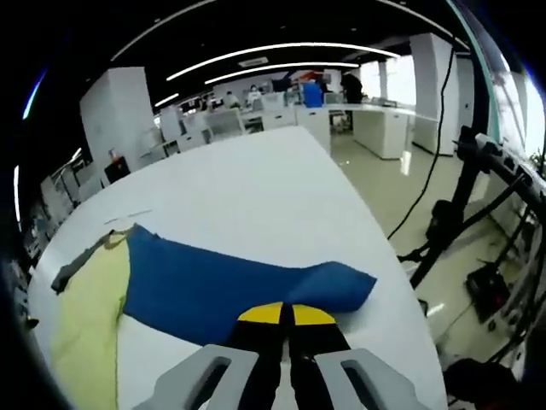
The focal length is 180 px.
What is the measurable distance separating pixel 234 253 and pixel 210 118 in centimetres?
224.9

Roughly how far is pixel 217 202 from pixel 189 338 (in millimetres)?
252

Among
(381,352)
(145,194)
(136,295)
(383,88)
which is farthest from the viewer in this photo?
(383,88)

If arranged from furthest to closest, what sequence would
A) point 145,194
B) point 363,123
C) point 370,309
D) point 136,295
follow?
point 363,123 > point 145,194 > point 136,295 > point 370,309

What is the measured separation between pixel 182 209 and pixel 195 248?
0.147 meters

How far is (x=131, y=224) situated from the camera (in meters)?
0.336

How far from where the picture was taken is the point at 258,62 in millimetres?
3962

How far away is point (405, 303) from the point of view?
134mm

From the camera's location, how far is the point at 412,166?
6.768ft

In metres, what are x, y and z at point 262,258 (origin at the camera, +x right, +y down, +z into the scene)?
(-0.023, 0.047, 0.210)

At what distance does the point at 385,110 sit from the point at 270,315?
2.663 meters

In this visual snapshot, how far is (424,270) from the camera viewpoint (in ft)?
1.090

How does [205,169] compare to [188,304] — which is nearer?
[188,304]

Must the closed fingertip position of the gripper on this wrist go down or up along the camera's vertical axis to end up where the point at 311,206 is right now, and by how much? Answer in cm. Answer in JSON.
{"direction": "up", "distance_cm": 7.4}

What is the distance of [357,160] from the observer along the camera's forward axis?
2.349 meters

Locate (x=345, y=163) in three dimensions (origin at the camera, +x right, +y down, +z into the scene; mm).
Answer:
(871, -746, 2286)

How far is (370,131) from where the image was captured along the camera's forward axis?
236.3 centimetres

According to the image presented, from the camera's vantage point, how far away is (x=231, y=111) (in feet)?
5.976

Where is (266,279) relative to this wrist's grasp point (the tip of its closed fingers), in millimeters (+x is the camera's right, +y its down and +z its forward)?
(-27, 7, 49)

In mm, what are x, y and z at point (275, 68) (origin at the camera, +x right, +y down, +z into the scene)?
(-206, -4520, 4102)

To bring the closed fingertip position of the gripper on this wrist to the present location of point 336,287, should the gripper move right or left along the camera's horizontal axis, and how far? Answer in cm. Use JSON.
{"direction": "right", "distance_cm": 2.7}

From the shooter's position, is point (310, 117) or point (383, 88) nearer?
point (310, 117)

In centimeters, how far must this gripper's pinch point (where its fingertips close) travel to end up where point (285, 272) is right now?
5.8

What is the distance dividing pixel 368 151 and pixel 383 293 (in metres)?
3.008

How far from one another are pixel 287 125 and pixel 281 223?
6.666 feet

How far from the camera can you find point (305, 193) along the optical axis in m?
0.311

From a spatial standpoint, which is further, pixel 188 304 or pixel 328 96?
pixel 328 96
